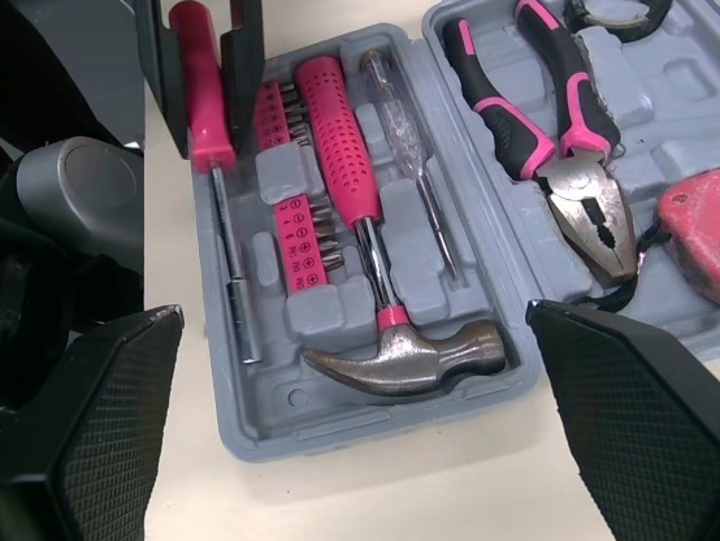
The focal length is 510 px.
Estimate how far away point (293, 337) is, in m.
0.206
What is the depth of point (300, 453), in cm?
18.5
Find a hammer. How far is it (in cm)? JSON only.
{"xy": [412, 363], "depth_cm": 18.9}
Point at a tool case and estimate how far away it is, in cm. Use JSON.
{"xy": [280, 409], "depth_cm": 19.8}
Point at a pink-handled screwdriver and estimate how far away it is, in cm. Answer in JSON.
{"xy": [190, 18], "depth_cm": 22.5}
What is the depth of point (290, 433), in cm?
18.7
